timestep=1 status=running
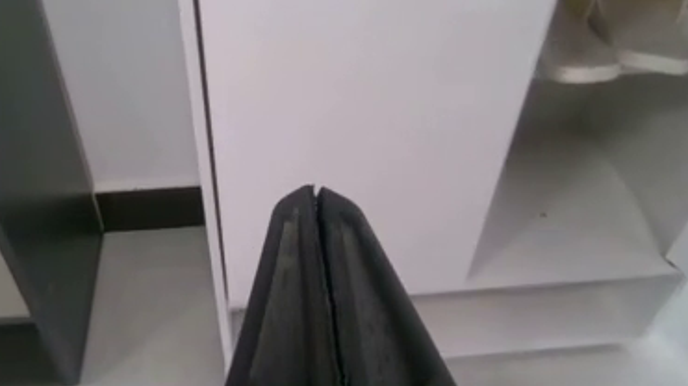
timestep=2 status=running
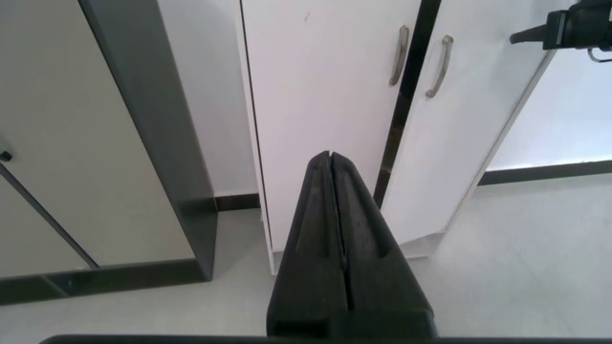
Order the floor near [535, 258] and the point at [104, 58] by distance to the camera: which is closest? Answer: The point at [104, 58]
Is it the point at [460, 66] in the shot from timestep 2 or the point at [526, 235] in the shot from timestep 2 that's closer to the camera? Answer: The point at [460, 66] in the shot from timestep 2
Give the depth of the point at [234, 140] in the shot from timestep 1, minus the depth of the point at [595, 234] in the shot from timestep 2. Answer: -57.8 cm
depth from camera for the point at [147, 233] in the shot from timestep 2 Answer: 70.7 cm
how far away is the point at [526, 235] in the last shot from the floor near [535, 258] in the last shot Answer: 8.2 cm
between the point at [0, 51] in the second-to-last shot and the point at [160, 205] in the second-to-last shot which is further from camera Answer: The point at [160, 205] in the second-to-last shot
